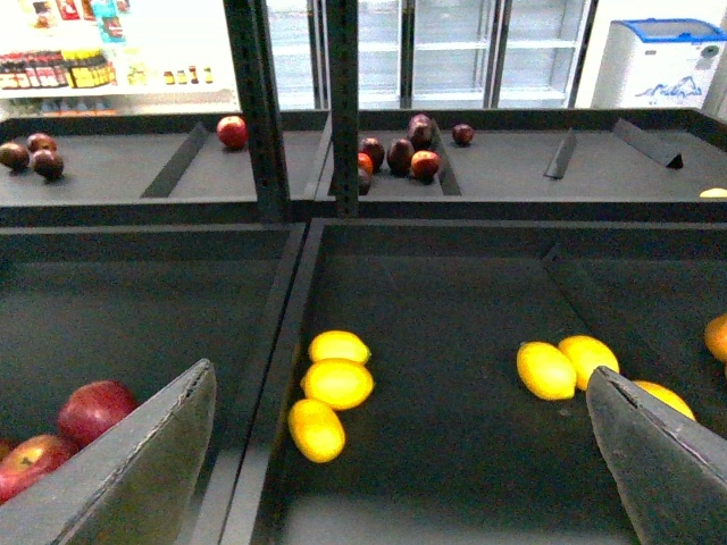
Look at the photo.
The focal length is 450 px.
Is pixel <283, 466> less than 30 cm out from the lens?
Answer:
nope
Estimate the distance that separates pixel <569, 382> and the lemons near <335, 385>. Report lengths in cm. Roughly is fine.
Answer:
30 cm
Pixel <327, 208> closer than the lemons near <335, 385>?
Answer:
nope
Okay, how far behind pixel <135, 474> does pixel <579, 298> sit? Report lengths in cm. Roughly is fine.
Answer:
70 cm
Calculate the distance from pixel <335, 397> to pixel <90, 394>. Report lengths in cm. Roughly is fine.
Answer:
30 cm
